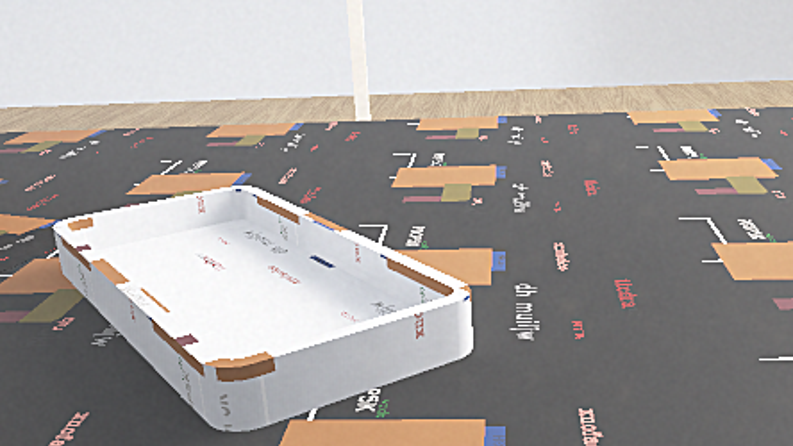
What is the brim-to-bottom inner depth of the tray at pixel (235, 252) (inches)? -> 1
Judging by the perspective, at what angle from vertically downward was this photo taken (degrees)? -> 73
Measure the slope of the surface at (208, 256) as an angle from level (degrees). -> 0
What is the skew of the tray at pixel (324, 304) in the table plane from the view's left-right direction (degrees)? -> 58
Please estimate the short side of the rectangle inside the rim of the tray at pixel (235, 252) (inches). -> 5
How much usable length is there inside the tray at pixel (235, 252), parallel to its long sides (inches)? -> 11
